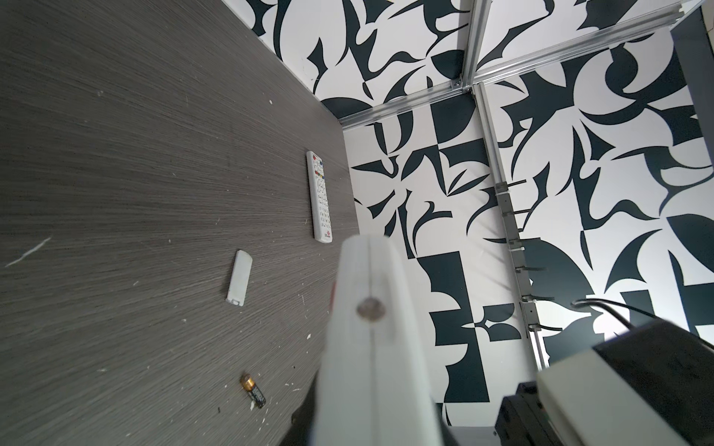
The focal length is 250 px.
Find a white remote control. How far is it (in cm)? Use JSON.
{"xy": [316, 172], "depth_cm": 53.2}
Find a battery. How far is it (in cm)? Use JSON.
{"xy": [246, 380], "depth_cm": 28.3}
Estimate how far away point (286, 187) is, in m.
0.445
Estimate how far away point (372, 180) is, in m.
0.867
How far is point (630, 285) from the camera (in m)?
0.666
